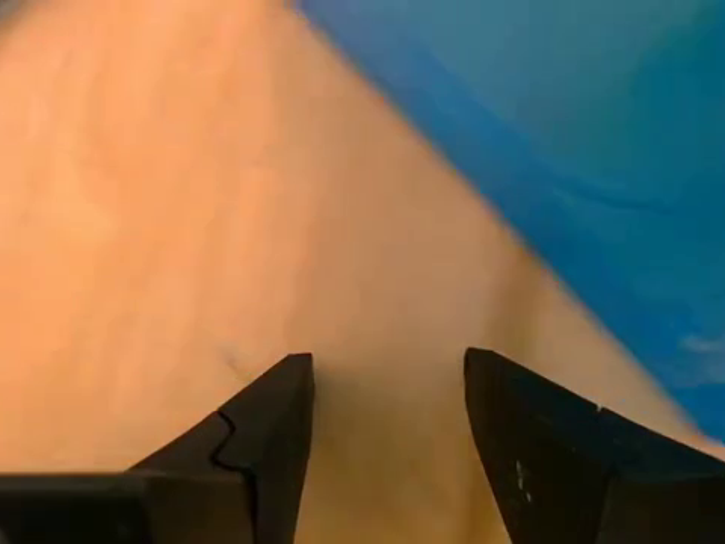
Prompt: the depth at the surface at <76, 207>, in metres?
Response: 0.112 metres

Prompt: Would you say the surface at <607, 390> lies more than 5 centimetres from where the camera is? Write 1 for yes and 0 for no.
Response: 1

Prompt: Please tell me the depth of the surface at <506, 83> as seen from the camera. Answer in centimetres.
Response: 12.7 centimetres

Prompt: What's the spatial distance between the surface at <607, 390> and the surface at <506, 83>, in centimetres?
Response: 7.8 centimetres

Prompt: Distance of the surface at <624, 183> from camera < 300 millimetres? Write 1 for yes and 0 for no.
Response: 1

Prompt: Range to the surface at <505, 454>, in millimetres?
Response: 87 millimetres

